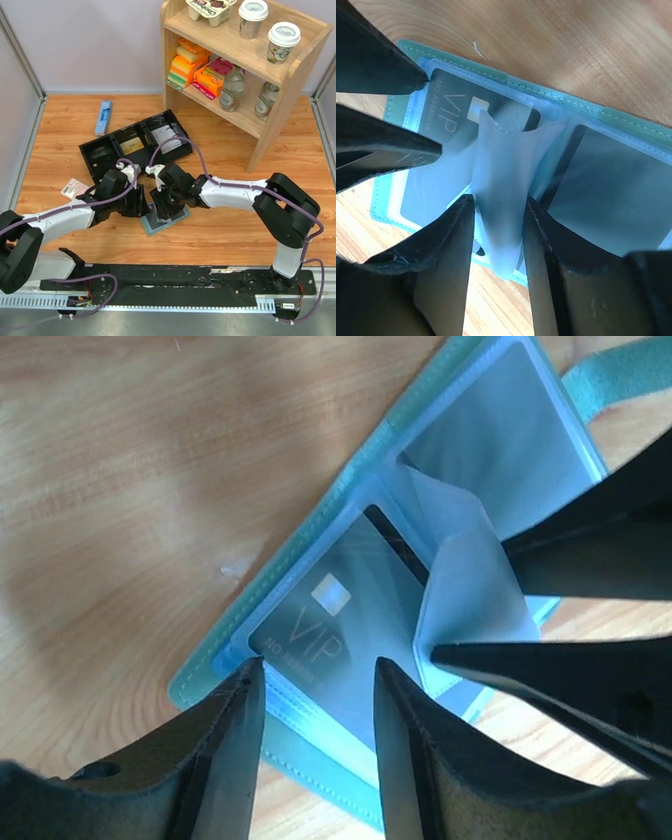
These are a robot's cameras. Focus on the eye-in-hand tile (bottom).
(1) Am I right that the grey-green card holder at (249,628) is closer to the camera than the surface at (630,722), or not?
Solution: no
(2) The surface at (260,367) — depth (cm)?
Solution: 14.0 cm
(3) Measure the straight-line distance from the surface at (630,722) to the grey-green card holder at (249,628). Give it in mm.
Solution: 94 mm
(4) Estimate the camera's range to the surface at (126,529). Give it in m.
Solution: 0.132 m
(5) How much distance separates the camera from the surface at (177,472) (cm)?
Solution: 13.5 cm
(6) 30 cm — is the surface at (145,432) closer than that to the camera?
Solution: yes
